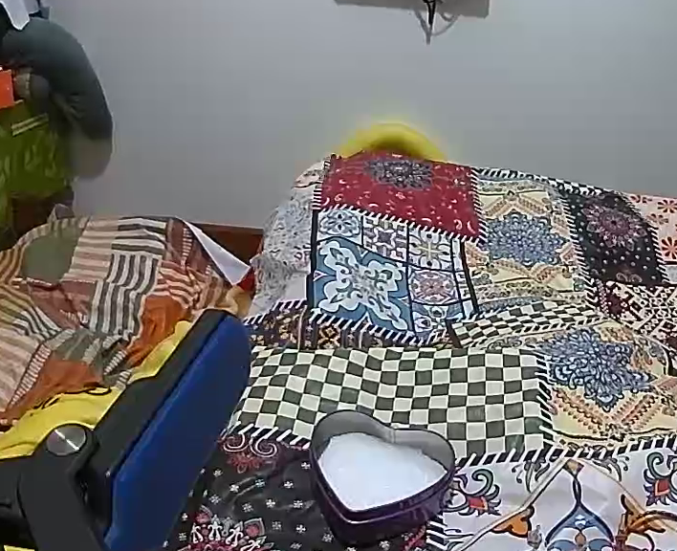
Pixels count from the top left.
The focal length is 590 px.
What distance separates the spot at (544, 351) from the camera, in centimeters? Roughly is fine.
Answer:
about 49 cm
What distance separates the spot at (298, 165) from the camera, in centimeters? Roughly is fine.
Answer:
about 166 cm
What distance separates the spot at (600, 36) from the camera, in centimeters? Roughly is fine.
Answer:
about 137 cm
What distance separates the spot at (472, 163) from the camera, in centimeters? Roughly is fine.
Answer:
about 159 cm
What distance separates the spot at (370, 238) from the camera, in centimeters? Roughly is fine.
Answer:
about 78 cm
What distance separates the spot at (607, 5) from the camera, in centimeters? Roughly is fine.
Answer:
about 133 cm
